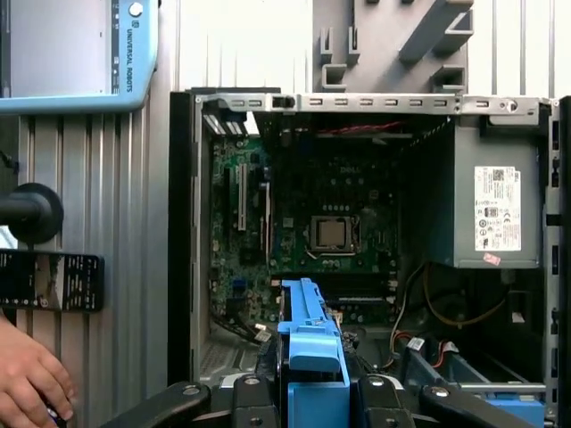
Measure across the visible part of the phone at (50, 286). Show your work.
True size ≈ 7.7 cm
Opposite edges: (49, 309), (53, 252)
Apparent size = √((53 − 49)² + (309 − 252)²) = 57 px
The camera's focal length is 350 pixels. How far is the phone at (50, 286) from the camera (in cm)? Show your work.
Distance = focal length × true size / apparent size = 350 × 7.7 / 57 = 47.3 cm
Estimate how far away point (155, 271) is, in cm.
47.8
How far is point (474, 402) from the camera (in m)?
0.098
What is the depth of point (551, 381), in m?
0.312
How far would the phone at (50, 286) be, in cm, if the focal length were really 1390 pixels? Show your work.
Distance = focal length × true size / apparent size = 1390 × 7.7 / 57 = 187.8 cm
